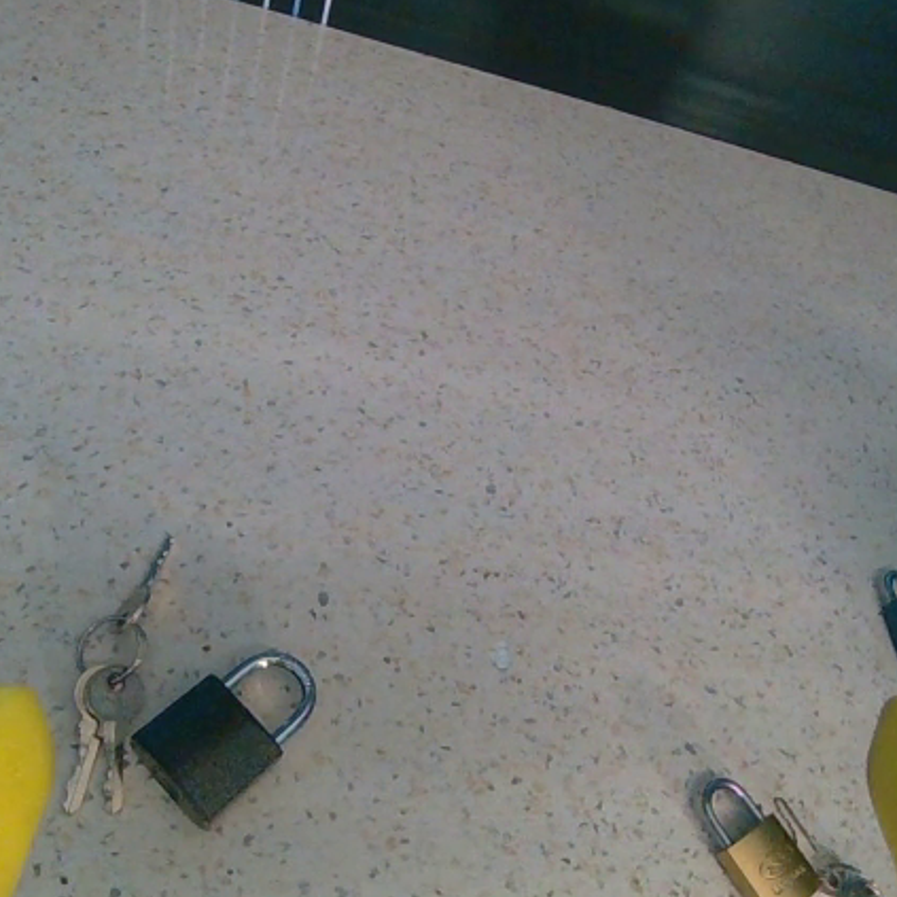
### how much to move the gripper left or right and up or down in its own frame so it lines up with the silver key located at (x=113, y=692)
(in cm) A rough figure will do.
10 centimeters left, 10 centimeters down

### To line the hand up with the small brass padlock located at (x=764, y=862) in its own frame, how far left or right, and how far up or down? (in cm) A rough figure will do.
10 centimeters right, 16 centimeters down

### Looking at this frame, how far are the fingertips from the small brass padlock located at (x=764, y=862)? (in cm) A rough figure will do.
21 centimeters

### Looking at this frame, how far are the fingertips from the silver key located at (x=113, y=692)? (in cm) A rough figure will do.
18 centimeters

